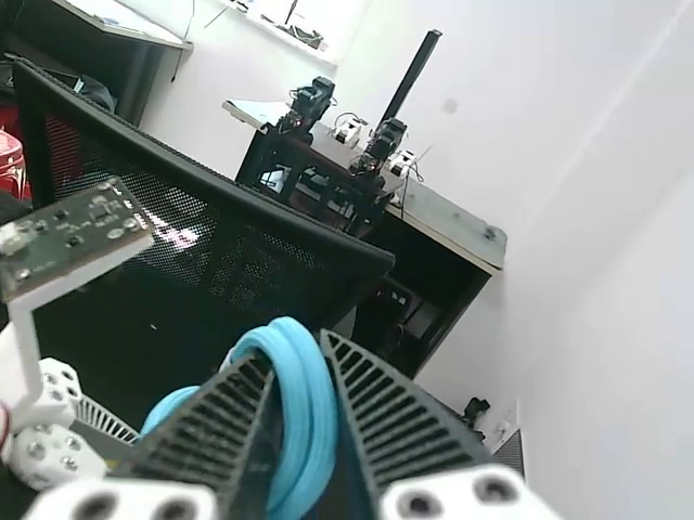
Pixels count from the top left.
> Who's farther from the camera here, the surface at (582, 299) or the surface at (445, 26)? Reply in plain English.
Between the surface at (582, 299) and the surface at (445, 26), the object deeper in the scene is the surface at (445, 26).
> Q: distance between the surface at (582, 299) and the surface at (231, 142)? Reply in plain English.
The actual distance between the surface at (582, 299) and the surface at (231, 142) is close to 1.65 meters.
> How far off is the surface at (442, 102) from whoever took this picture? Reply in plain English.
In camera coordinates, the surface at (442, 102) has a depth of 2.01 meters.
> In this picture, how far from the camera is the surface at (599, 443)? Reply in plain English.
The surface at (599, 443) sits 1.19 meters from the camera.
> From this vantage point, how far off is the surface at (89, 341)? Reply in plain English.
The estimated depth of the surface at (89, 341) from the camera is 0.52 meters.
